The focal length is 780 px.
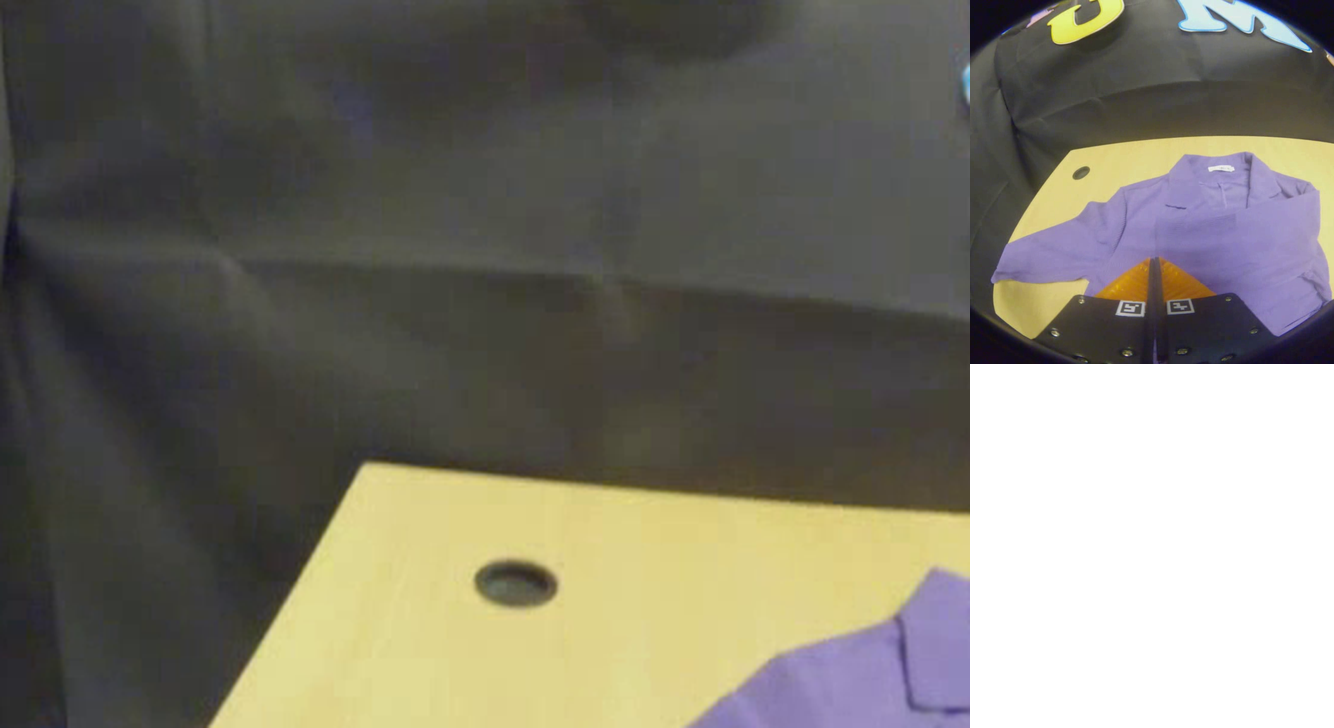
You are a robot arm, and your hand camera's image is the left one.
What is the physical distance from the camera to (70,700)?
89.7 centimetres

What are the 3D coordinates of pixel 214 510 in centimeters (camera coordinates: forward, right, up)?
(78.2, -29.0, -18.1)

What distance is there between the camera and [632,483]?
68.6 centimetres

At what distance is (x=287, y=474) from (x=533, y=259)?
350mm

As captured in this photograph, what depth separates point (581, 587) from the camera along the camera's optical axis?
528 millimetres

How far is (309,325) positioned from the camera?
2.314 ft

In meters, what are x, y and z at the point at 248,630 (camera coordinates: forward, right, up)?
(0.832, -0.270, -0.362)

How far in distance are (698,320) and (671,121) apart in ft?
0.635

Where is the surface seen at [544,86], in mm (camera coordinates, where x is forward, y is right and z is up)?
(631, 64, 269)

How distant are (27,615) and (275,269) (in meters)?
0.598

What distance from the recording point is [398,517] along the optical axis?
599 mm

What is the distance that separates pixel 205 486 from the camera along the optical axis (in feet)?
2.539

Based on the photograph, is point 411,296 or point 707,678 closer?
point 707,678

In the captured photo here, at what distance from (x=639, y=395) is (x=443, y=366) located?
179 mm

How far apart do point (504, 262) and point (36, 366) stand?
1.726 feet

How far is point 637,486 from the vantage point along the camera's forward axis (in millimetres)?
683

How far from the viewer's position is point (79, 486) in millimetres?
787

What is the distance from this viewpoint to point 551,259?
658mm

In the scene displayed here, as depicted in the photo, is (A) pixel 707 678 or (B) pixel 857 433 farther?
(B) pixel 857 433

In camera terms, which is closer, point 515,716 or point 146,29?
point 515,716

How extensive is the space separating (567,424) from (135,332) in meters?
0.444
